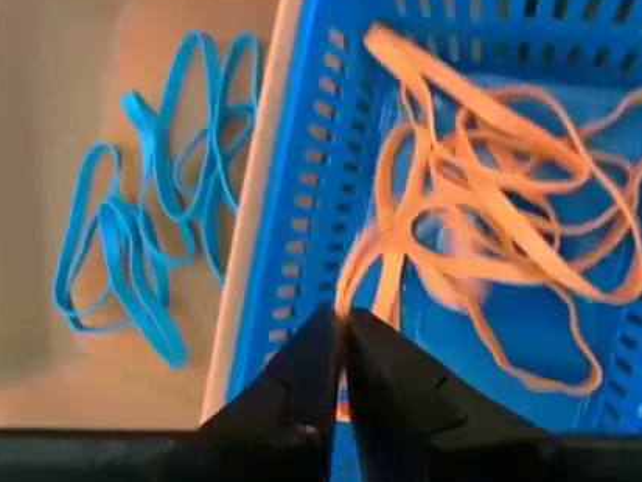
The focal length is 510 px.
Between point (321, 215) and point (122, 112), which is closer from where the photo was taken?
point (321, 215)

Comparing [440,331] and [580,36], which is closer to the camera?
[580,36]

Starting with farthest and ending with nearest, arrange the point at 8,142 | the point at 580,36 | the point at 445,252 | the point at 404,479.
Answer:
the point at 8,142 → the point at 445,252 → the point at 580,36 → the point at 404,479

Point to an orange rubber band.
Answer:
[390, 261]

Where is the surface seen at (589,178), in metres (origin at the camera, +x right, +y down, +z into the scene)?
(0.082, -0.019, 0.158)

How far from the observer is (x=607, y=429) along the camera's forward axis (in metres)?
0.152

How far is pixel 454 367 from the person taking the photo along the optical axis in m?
0.177

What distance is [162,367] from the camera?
217 millimetres

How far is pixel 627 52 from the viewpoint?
0.142m

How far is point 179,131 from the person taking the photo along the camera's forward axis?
212mm

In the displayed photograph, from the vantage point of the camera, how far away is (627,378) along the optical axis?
0.146m

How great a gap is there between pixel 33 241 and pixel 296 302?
0.129 metres

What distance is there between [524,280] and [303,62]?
0.092 m

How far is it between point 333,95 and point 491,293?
0.274ft

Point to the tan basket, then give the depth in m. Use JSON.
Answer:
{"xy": [0, 268], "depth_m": 0.202}

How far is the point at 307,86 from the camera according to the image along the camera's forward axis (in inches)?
5.50

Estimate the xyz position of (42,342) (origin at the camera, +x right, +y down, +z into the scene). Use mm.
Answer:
(-125, 46, 220)

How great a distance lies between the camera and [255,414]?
0.060 metres

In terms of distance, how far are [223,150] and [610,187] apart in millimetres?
135
